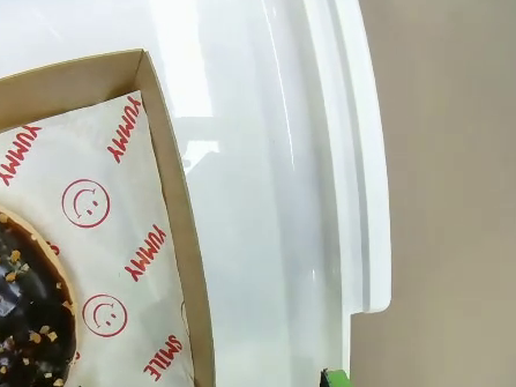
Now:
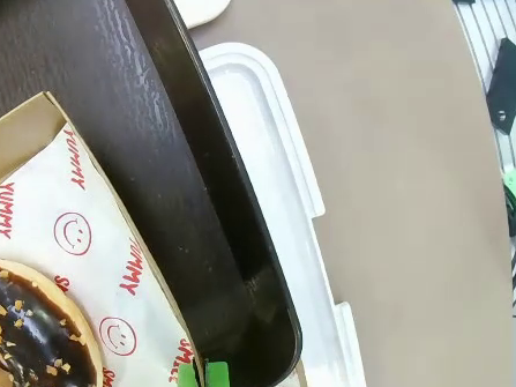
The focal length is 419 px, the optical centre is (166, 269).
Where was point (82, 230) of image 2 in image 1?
moved
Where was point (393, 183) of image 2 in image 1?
[506, 256]
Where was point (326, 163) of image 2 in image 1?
[403, 185]
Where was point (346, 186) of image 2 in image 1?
[430, 247]
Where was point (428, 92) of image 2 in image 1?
out of view
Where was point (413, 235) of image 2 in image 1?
[504, 357]
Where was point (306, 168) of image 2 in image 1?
[375, 185]
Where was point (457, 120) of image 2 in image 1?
out of view
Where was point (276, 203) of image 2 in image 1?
[271, 261]
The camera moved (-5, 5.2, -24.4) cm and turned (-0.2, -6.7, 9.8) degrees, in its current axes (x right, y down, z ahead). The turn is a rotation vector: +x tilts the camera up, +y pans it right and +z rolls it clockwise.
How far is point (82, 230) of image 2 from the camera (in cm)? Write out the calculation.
Same point in image 1: it moved, so can't triangulate
Depth by eye ≈ 16.0 cm
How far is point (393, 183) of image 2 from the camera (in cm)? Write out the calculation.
Same point in image 1: (506, 256)
Lens distortion: too large to triangulate
Depth by eye ≈ 38.4 cm
